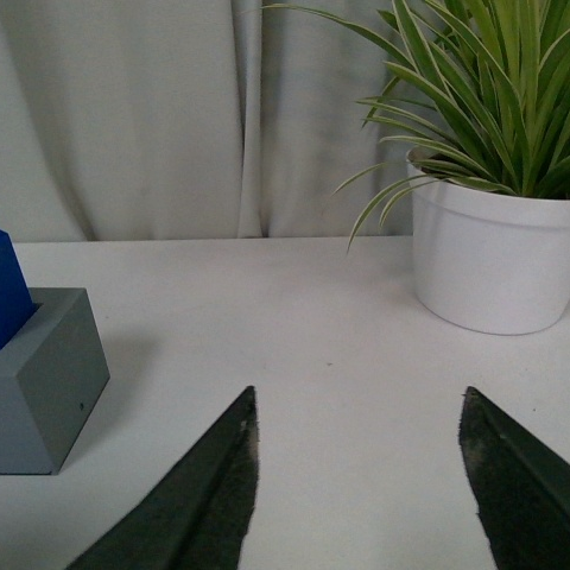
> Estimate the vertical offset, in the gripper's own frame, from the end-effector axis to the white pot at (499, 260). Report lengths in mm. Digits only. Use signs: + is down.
93
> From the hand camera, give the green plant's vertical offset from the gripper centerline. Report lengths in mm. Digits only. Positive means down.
-22
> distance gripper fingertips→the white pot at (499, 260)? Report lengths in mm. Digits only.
302
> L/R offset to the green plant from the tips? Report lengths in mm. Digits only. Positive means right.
153
